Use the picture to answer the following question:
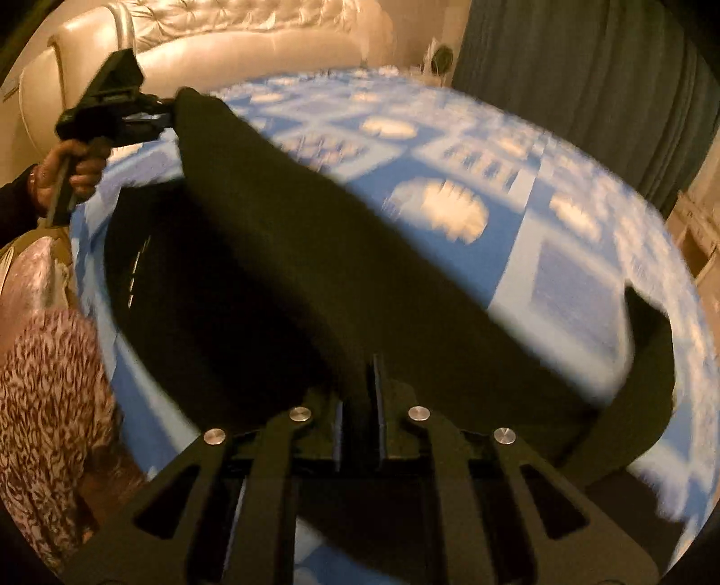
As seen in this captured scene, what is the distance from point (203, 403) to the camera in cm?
14.3

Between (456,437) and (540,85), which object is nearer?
(456,437)

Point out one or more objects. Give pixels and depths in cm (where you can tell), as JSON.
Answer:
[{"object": "cream tufted headboard", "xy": [224, 45]}, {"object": "black pants", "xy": [279, 251]}, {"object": "blue patterned bedspread", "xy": [517, 234], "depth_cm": 31.5}]

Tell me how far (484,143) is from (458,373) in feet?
2.049

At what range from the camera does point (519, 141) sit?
27.49 inches

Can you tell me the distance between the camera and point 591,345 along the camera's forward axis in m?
0.212

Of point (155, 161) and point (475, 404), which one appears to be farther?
point (155, 161)

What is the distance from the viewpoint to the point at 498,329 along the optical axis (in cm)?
20.6

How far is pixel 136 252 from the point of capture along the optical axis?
0.208 metres

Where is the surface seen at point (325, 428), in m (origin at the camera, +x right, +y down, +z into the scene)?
(-0.010, 0.041, 0.074)

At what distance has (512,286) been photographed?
9.91 inches

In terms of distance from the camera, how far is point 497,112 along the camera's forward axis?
1044mm

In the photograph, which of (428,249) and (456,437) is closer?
(456,437)

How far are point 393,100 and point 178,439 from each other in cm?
99.1

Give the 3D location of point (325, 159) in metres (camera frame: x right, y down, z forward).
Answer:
(-0.052, -0.196, 0.383)

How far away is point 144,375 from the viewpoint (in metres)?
0.149

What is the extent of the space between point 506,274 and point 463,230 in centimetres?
7.5
